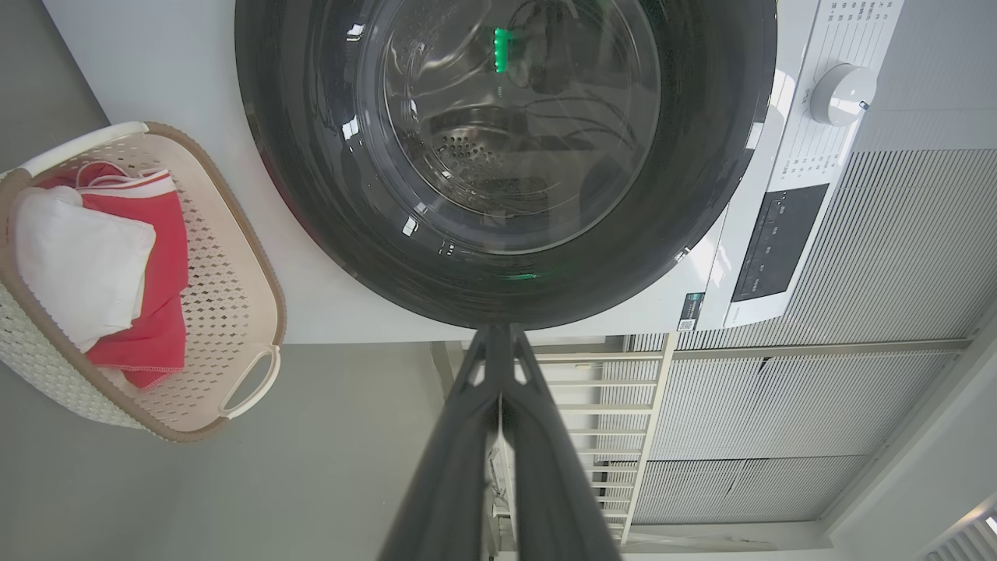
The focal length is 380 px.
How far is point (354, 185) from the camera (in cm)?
41.7
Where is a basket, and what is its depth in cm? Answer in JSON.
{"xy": [234, 301], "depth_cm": 51.4}
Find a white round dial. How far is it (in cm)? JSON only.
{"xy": [846, 86], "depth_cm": 37.4}
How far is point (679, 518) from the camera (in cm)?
291.7
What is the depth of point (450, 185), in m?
0.470
